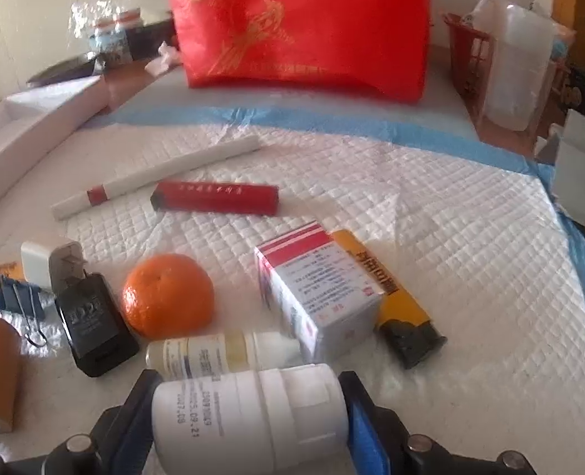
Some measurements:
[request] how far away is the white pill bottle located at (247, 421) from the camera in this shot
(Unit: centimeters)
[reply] The depth is 8.2 centimeters.
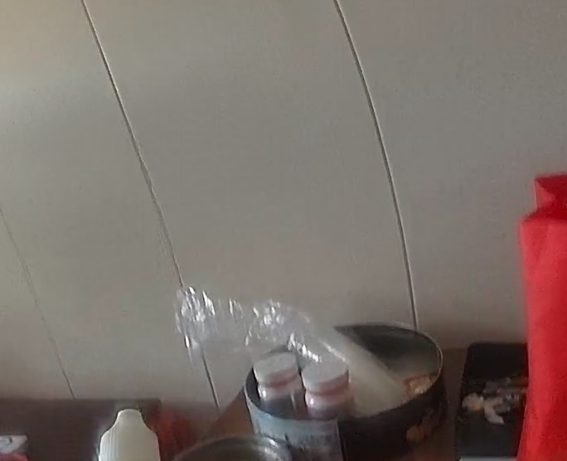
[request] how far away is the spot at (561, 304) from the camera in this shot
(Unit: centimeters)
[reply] The depth is 23.2 centimeters.
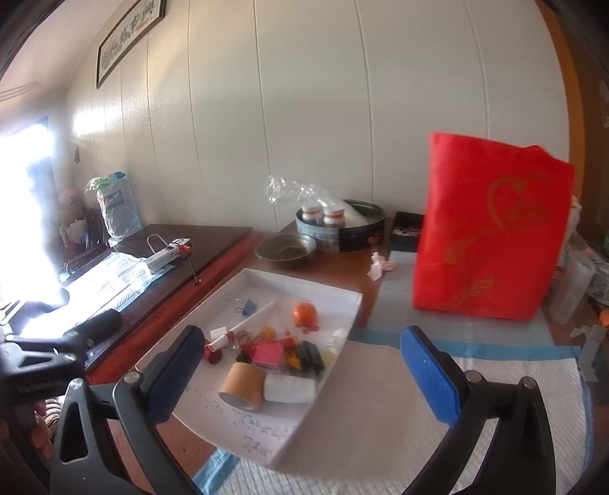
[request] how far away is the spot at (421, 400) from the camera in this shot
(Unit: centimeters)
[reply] The depth is 23.0 centimeters.
